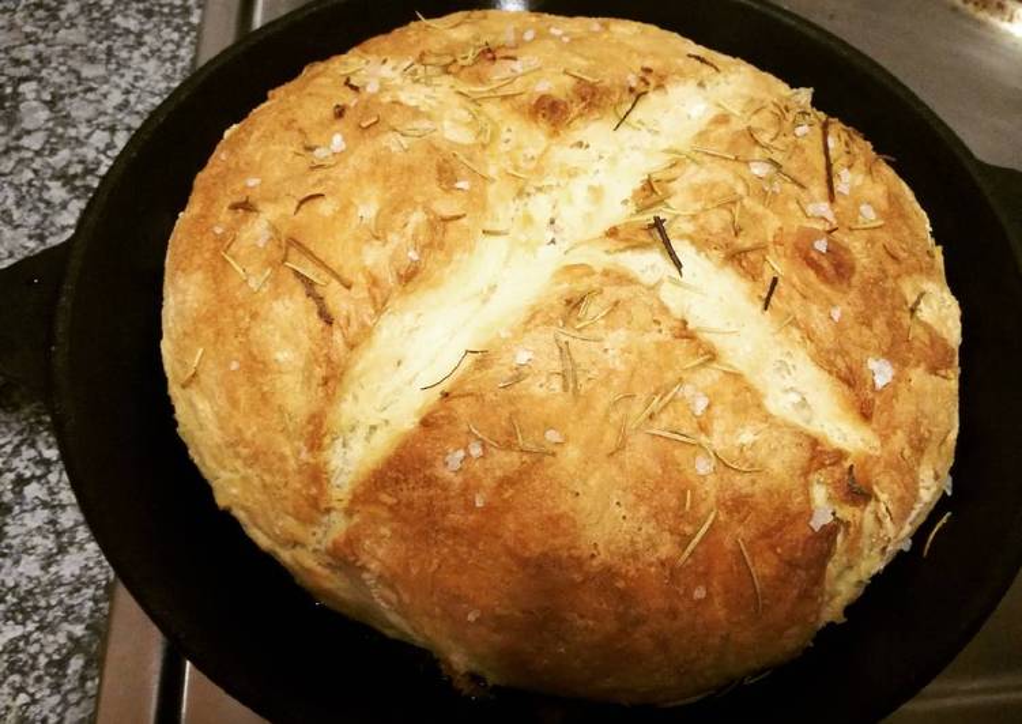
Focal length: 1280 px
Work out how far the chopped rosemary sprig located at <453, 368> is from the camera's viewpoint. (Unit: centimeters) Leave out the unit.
34.3
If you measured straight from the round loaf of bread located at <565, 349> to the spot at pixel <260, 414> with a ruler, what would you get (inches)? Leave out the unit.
3.3
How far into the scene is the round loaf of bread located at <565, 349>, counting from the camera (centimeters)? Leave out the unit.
33.7
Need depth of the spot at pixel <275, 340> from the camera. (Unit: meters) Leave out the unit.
0.345
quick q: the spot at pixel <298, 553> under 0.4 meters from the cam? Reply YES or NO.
YES.
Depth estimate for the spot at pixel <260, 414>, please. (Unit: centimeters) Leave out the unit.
34.2
